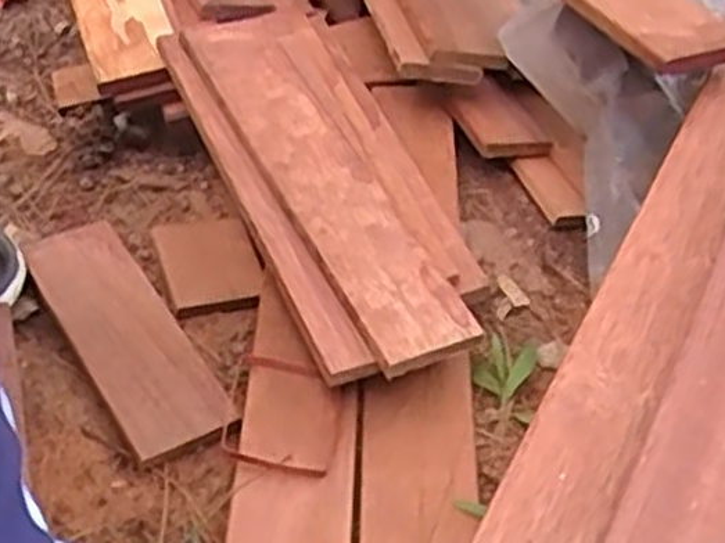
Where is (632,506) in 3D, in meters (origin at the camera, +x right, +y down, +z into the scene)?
(0.117, 0.102, 0.423)

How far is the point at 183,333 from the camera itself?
0.615 metres

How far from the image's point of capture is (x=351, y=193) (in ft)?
2.027

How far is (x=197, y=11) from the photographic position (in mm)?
779

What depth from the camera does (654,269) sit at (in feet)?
1.711

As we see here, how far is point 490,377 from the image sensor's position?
0.612 meters

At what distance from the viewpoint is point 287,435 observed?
56.0cm

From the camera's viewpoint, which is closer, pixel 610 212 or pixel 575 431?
pixel 575 431

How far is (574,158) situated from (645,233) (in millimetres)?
223

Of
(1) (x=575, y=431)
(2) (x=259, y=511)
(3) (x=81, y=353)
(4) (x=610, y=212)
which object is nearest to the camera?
(1) (x=575, y=431)

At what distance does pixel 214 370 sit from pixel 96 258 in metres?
0.117

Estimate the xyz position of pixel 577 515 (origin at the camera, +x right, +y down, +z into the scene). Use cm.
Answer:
(9.8, 11.2, 44.6)

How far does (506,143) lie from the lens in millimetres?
740

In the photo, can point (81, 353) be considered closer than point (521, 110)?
Yes

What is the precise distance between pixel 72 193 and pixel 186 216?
8.5cm

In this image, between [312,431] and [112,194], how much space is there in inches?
10.20

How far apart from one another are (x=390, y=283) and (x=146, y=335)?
157mm

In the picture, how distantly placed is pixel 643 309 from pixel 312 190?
21.8cm

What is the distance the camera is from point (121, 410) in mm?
562

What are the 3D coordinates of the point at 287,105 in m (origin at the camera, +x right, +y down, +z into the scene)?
(-0.051, -0.113, 0.665)

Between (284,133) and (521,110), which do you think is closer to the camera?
(284,133)

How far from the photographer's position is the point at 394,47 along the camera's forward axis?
737 mm

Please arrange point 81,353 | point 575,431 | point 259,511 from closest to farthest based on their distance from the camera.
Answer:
1. point 575,431
2. point 259,511
3. point 81,353
